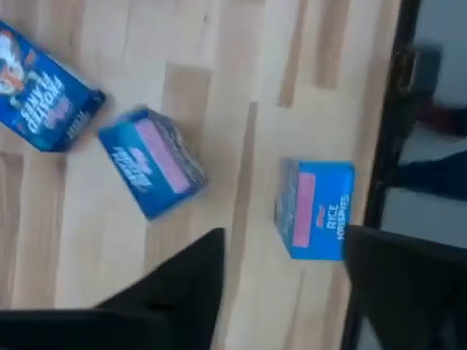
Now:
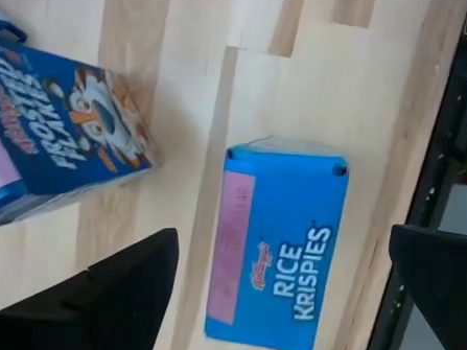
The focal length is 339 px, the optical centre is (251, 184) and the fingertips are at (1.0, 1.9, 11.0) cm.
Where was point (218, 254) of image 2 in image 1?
[299, 213]
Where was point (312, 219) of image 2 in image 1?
[341, 191]
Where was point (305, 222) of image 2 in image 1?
[338, 192]
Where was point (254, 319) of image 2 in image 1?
[318, 242]
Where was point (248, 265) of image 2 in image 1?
[314, 216]
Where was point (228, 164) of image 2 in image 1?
[300, 172]
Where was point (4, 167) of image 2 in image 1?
[182, 181]
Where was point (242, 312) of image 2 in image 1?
[312, 240]
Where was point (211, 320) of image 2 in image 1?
[296, 248]
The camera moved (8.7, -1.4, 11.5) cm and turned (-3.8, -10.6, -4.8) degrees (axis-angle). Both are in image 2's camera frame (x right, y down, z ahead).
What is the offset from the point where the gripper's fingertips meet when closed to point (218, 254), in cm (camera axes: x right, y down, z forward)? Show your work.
Match in image 1: (299, 213)
Lens distortion: small
Corrected for the turn = (299, 213) rotated by (3.8, 10.6, 4.8) degrees = (363, 198)
Disparity in x = 363 - 218 = 145 px
Pixels from centre = 363 - 251 = 112 px
Depth = (focal length * move right - pixels from centre * move ahead) / disparity = (339 * 8.7 - 112 * 11.5) / 145 = (2949.3 - 1288) / 145 = 1661.3 / 145 = 11.5 cm
Right of the camera = (x - centre x) * depth / focal length = (218 - 251) * 11.5 / 339 = -1.1 cm
Down from the camera = (y - centre y) * depth / focal length = (254 - 184) * 11.5 / 339 = 2.4 cm
Offset = (right, down, depth) - fingertips = (-1.1, 2.4, 11.5) - (1.0, 1.9, 11.0) = (-2.1, 0.5, 0.5) cm
If I closed now, would that point be between the fingertips? maybe
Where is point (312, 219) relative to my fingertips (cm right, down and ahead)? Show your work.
Match in image 1: (341, 191)
Lens distortion: small
Corrected for the turn = (341, 191) rotated by (3.8, 10.6, 4.8) degrees = (412, 179)
Disparity in x = 412 - 312 = 100 px
Pixels from centre = 412 - 251 = 161 px
Depth = (focal length * move right - pixels from centre * move ahead) / disparity = (339 * 8.7 - 161 * 11.5) / 100 = (2949.3 - 1851.5) / 100 = 1097.8 / 100 = 11.0 cm
Right of the camera = (x - centre x) * depth / focal length = (312 - 251) * 11.0 / 339 = 2.0 cm
Down from the camera = (y - centre y) * depth / focal length = (219 - 184) * 11.0 / 339 = 1.1 cm
Offset = (right, down, depth) - fingertips = (2.0, 1.1, 11.0) - (1.0, 1.9, 11.0) = (1.0, -0.8, 0.0) cm
If I closed now, would that point be between the fingertips? yes
